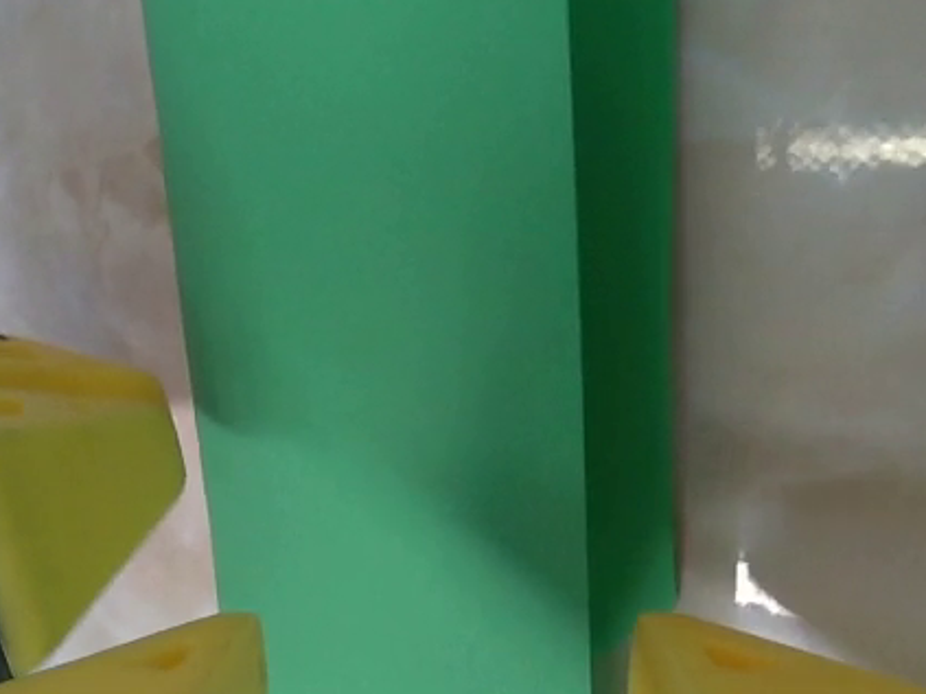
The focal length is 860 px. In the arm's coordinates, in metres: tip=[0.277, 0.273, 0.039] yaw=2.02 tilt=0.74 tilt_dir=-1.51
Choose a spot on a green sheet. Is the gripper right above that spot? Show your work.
Green sheet: at (364, 29)
Spot straight below the gripper: (526, 603)
Offset right in the picture ≈ -0.024 m
Offset up in the picture ≈ 0.068 m
Picture right, in the arm's axes = (cos(yaw), sin(yaw)) = (cos(2.02), sin(2.02)) = (-0.434, 0.901)
Picture up, in the arm's axes = (-sin(yaw), cos(yaw)) = (-0.901, -0.434)
Move = offset right × picture right + offset up × picture up = -0.024 × (-0.434, 0.901) + 0.068 × (-0.901, -0.434) = (-0.051, -0.051) m
Goal = tip + move = (0.277, 0.273) + (-0.051, -0.051) = (0.226, 0.222) m
Length of the move = √((-0.051)² + (-0.051)²) = 0.072 m
Lined up (within 0.02 m)? 0.072 ≥ 0.02, so no
